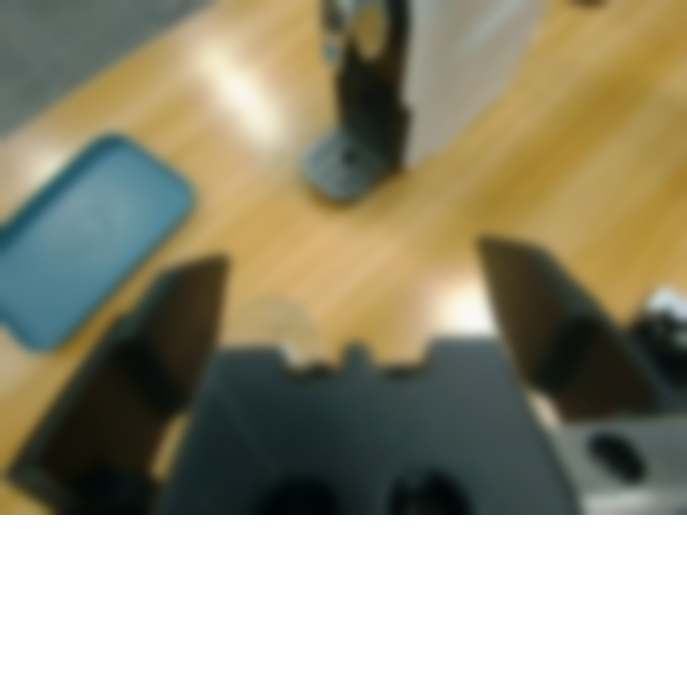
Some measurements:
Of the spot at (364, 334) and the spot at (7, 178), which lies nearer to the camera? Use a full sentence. Of the spot at (364, 334) and the spot at (7, 178), the camera is closer to the spot at (364, 334).
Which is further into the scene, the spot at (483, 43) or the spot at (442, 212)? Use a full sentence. Checking the spot at (483, 43) against the spot at (442, 212), the farther from the camera turns out to be the spot at (442, 212).
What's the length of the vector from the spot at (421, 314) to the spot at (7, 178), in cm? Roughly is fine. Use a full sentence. Taking depth into account, the spot at (421, 314) and the spot at (7, 178) are 54 centimetres apart.
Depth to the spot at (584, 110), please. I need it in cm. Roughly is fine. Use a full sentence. The picture puts the spot at (584, 110) at a depth of 40 centimetres.
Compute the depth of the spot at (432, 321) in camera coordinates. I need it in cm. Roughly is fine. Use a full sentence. The spot at (432, 321) is at a depth of 32 centimetres.
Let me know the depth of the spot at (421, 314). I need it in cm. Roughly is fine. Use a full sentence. Relative to the camera, the spot at (421, 314) sits at a depth of 33 centimetres.
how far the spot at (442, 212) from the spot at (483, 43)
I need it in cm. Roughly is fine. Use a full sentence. A straight line from the spot at (442, 212) to the spot at (483, 43) would be 16 centimetres long.
